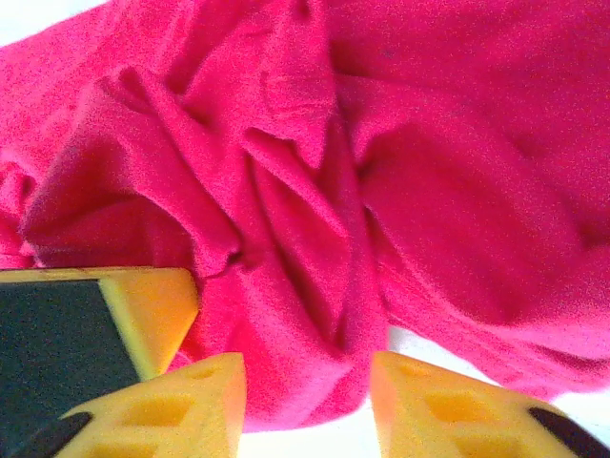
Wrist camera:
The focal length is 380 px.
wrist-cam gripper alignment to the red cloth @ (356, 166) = right by 0.7 inches; up by 1.4 inches
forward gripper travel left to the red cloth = 2.1 inches
